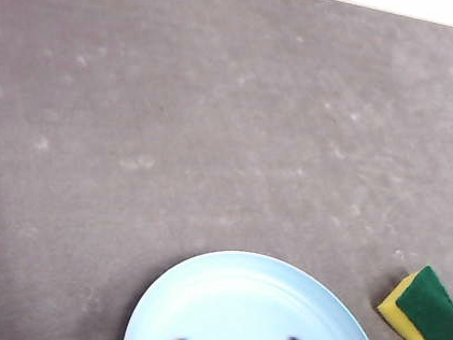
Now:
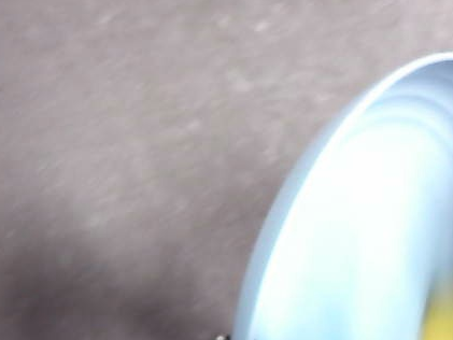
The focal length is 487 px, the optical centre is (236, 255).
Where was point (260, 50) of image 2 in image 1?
[353, 132]
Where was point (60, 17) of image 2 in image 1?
[210, 69]
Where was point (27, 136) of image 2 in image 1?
[181, 147]
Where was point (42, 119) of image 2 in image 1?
[192, 138]
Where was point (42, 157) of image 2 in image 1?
[191, 165]
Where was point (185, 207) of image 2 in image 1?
[292, 230]
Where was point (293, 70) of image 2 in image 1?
[377, 153]
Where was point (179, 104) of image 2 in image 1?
[291, 155]
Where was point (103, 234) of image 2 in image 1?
[232, 233]
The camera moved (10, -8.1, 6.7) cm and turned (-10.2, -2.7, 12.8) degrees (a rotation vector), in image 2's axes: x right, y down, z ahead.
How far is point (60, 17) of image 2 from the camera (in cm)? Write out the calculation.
Same point in image 1: (210, 69)
Lens distortion: small
With the camera's turn undone = (210, 69) rotated by (10.2, 2.7, -12.8) degrees = (177, -28)
Disparity in x = 177 - 60 = 117 px
Pixels from centre = 177 - 236 = -59 px
Depth = (focal length * move right - pixels from centre * move ahead) / disparity = (487 * 10 - (-59) * 6.7) / 117 = (4870 - (-395.3)) / 117 = 5265.3 / 117 = 45.0 cm
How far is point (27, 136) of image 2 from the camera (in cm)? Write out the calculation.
Same point in image 1: (181, 147)
Lens distortion: small
With the camera's turn undone = (181, 147) rotated by (10.2, 2.7, -12.8) degrees = (168, 66)
Disparity in x = 168 - 27 = 141 px
Pixels from centre = 168 - 236 = -68 px
Depth = (focal length * move right - pixels from centre * move ahead) / disparity = (487 * 10 - (-68) * 6.7) / 141 = (4870 - (-455.6)) / 141 = 5325.6 / 141 = 37.8 cm
